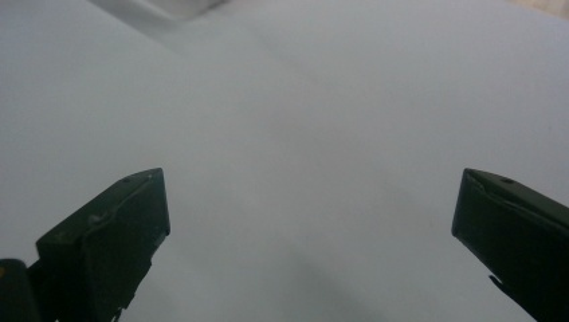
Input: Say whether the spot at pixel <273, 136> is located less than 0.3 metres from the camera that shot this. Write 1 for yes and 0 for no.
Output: 1
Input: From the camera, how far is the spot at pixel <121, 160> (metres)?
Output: 0.190 metres
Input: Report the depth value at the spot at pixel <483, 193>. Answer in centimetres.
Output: 7.5 centimetres
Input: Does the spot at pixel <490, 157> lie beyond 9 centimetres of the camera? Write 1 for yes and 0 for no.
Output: 1
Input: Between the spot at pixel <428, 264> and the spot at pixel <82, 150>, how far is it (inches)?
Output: 8.8 inches
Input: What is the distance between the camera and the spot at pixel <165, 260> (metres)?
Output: 0.155 metres
